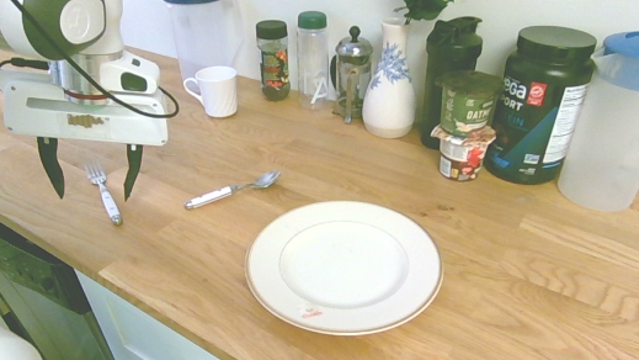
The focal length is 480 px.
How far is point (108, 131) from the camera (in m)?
0.648
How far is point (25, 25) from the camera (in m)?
0.458
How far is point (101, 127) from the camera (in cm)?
64.3
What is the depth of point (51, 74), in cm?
58.8
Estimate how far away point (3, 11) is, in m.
0.454
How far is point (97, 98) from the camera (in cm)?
61.2
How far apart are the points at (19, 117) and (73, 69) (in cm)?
11.0
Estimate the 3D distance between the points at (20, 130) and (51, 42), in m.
0.198
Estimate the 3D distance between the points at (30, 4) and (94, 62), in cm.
12.5
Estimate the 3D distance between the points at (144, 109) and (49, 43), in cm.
17.0
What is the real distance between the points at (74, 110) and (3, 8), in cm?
18.1
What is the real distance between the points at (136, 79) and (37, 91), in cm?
12.3
